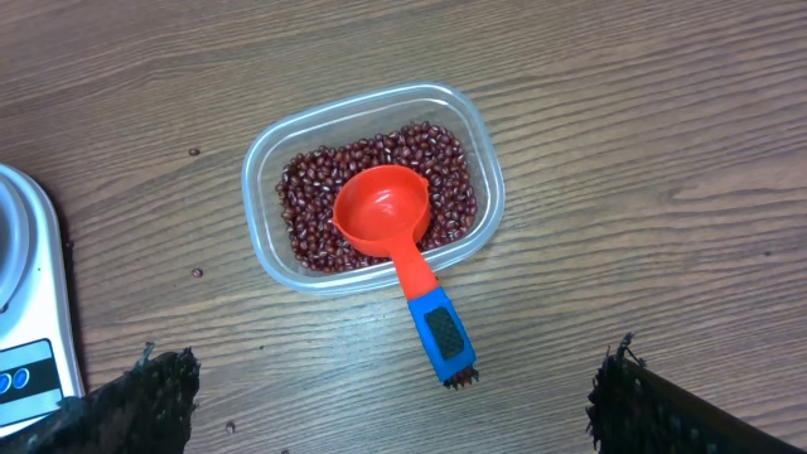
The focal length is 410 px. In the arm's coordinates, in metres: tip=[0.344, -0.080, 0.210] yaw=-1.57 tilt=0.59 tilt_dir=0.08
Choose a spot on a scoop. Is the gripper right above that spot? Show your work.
Scoop: pixel (382, 199)
Spot straight below the gripper: (413, 328)
Gap right in the image ≈ -0.024 m
Gap up in the image ≈ 0.083 m
Image right, in the arm's axes = (cos(yaw), sin(yaw)) = (cos(-1.57), sin(-1.57)) = (0.001, -1.000)
Image up, in the arm's axes = (-sin(yaw), cos(yaw)) = (1.000, 0.001)
Move = gap right · image right + gap up · image up = -0.024 · (0.001, -1.000) + 0.083 · (1.000, 0.001) = (0.083, 0.024) m
Goal = tip + move = (0.344, -0.080) + (0.083, 0.024) = (0.427, -0.056) m
Length of the move = √(0.083² + 0.024²) = 0.086 m
Lined up (within 0.02 m)? 0.086 ≥ 0.02, so no
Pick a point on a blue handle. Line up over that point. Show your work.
Blue handle: pixel (444, 336)
Spot straight below the gripper: (413, 328)
Gap right in the image ≈ 0.016 m
Gap up in the image ≈ -0.004 m
Image right, in the arm's axes = (cos(yaw), sin(yaw)) = (cos(-1.57), sin(-1.57)) = (0.001, -1.000)
Image up, in the arm's axes = (-sin(yaw), cos(yaw)) = (1.000, 0.001)
Move = gap right · image right + gap up · image up = 0.016 · (0.001, -1.000) + (-0.004) · (1.000, 0.001) = (-0.004, -0.016) m
Goal = tip + move = (0.344, -0.080) + (-0.004, -0.016) = (0.340, -0.096) m
Length of the move = √((-0.004)² + (-0.016)²) = 0.016 m
Already lined up (within 0.02 m)? 0.016 < 0.02, so yes
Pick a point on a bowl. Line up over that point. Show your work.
Bowl: pixel (346, 120)
Spot straight below the gripper: (413, 328)
Gap right in the image ≈ -0.046 m
Gap up in the image ≈ 0.130 m
Image right, in the arm's axes = (cos(yaw), sin(yaw)) = (cos(-1.57), sin(-1.57)) = (0.001, -1.000)
Image up, in the arm's axes = (-sin(yaw), cos(yaw)) = (1.000, 0.001)
Move = gap right · image right + gap up · image up = -0.046 · (0.001, -1.000) + 0.130 · (1.000, 0.001) = (0.130, 0.046) m
Goal = tip + move = (0.344, -0.080) + (0.130, 0.046) = (0.474, -0.034) m
Length of the move = √(0.130² + 0.046²) = 0.138 m
Already lined up (within 0.02 m)? 0.138 ≥ 0.02, so no
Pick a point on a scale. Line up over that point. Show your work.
Scale: pixel (40, 378)
Spot straight below the gripper: (413, 328)
Gap right in the image ≈ -0.281 m
Gap up in the image ≈ -0.049 m
Image right, in the arm's axes = (cos(yaw), sin(yaw)) = (cos(-1.57), sin(-1.57)) = (0.001, -1.000)
Image up, in the arm's axes = (-sin(yaw), cos(yaw)) = (1.000, 0.001)
Move = gap right · image right + gap up · image up = -0.281 · (0.001, -1.000) + (-0.049) · (1.000, 0.001) = (-0.049, 0.281) m
Goal = tip + move = (0.344, -0.080) + (-0.049, 0.281) = (0.295, 0.201) m
Length of the move = √((-0.049)² + 0.281²) = 0.285 m
Already lined up (within 0.02 m)? 0.285 ≥ 0.02, so no
